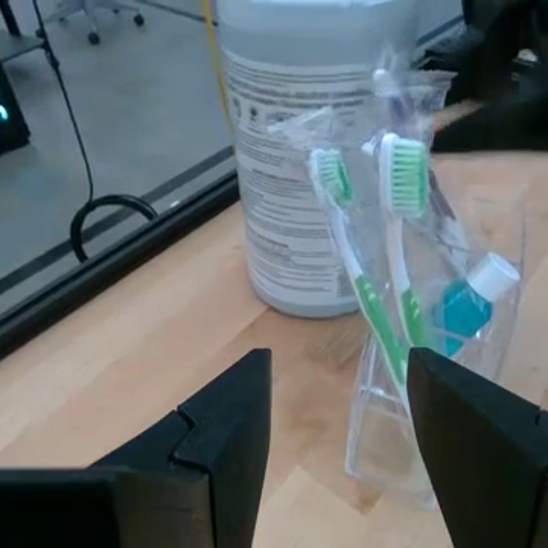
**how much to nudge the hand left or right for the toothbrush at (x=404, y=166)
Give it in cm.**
2.7 cm to the right

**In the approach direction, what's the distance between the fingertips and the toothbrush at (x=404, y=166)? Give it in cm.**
roughly 7.1 cm

